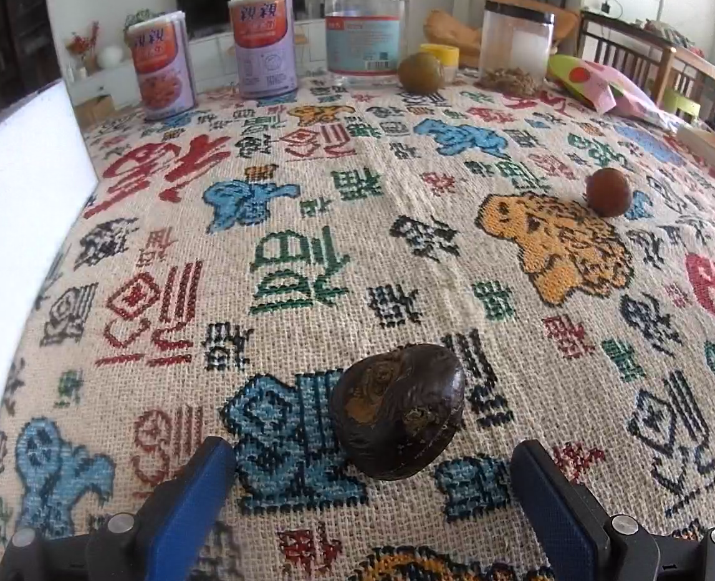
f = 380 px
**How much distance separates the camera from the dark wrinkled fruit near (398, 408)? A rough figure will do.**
9 cm.

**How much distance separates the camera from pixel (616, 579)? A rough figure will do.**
4 cm.

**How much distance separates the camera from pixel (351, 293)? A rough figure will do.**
16 cm.

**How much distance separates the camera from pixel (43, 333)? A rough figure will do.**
15 cm.

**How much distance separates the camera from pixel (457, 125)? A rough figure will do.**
30 cm.

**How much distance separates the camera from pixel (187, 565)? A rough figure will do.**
7 cm.

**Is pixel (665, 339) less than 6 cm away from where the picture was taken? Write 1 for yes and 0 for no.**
0

